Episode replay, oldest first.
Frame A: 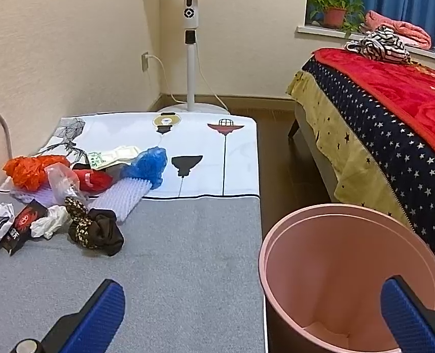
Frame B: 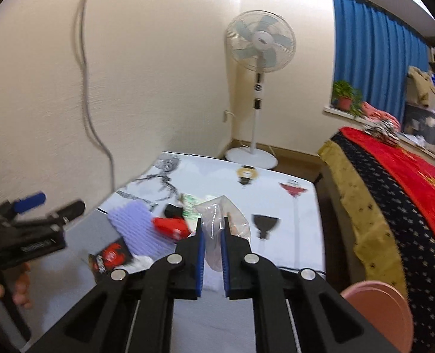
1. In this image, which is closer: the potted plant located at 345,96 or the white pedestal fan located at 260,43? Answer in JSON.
{"result": "white pedestal fan"}
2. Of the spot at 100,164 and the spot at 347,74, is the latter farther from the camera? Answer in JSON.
{"result": true}
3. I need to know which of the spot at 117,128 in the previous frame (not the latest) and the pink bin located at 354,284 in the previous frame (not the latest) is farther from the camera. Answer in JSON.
{"result": "spot at 117,128 in the previous frame (not the latest)"}
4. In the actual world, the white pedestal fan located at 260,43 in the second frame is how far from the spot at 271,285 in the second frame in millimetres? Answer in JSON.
{"result_mm": 1168}
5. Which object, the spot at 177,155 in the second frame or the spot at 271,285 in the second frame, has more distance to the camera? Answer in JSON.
{"result": "spot at 177,155 in the second frame"}
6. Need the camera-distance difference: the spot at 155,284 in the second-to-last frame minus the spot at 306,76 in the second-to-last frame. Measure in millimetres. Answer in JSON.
{"result_mm": -838}
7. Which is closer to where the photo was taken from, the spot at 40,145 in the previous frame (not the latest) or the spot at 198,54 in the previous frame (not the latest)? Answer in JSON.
{"result": "spot at 40,145 in the previous frame (not the latest)"}
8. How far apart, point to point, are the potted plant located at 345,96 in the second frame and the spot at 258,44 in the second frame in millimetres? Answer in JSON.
{"result_mm": 1010}
